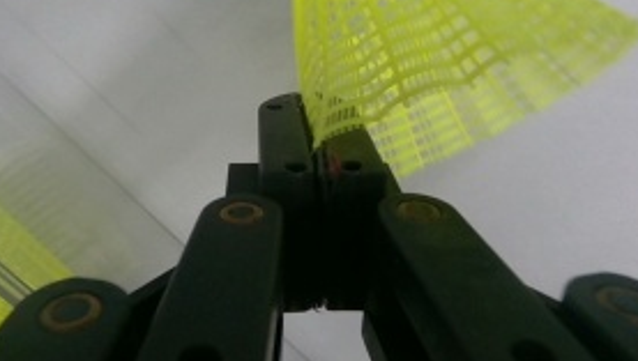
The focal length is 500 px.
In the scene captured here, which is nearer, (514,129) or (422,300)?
(422,300)

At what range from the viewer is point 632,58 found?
16.8 cm

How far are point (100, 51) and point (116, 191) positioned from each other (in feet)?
0.139

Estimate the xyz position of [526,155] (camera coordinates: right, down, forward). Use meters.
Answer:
(0.067, -0.008, 0.170)

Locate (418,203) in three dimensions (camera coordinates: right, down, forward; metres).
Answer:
(0.016, 0.004, 0.086)

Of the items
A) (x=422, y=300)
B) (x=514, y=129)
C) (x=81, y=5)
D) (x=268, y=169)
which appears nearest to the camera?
(x=422, y=300)

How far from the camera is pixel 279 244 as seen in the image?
0.240 ft

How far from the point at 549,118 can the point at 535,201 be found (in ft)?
0.092

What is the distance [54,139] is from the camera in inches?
5.59

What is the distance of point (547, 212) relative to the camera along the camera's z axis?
0.176 metres

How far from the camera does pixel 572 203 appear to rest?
0.580ft

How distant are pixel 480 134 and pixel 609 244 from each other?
0.066 m

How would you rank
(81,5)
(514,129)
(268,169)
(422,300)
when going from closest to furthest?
1. (422,300)
2. (268,169)
3. (81,5)
4. (514,129)

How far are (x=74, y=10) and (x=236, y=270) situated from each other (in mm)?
108

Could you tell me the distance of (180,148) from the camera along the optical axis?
0.491ft

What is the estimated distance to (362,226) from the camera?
0.089 m

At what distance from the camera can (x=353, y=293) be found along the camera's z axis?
0.304 ft

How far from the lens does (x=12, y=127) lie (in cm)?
13.9

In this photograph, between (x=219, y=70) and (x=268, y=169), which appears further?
(x=219, y=70)

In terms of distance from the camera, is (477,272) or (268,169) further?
(268,169)

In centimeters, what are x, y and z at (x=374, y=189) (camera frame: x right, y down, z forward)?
(0.9, 0.2, 8.8)

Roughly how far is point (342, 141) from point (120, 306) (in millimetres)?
53

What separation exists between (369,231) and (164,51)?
0.089 m
